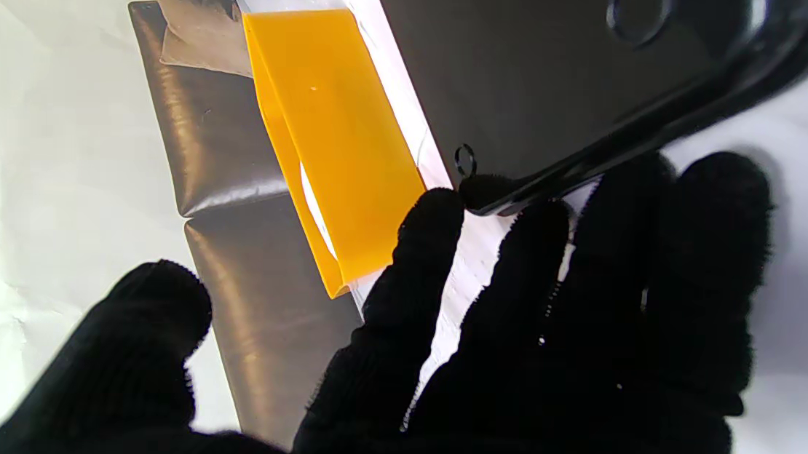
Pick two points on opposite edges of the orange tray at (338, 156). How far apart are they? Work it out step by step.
Real size ≈ 5.9 cm
Edge pixels: (297, 153), (393, 112)
Size in pixels = sqrt((393 - 297)^2 + (153 - 112)^2) = 104 px
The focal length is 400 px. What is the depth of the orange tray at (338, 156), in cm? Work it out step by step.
Depth = focal length * real size / size in pixels = 400 * 5.9 / 104 = 22.7 cm
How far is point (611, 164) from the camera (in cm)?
11.6
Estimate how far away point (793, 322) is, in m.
0.082
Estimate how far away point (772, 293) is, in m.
0.084
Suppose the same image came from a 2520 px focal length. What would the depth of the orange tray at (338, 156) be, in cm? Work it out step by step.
Depth = focal length * real size / size in pixels = 2520 * 5.9 / 104 = 143.0 cm
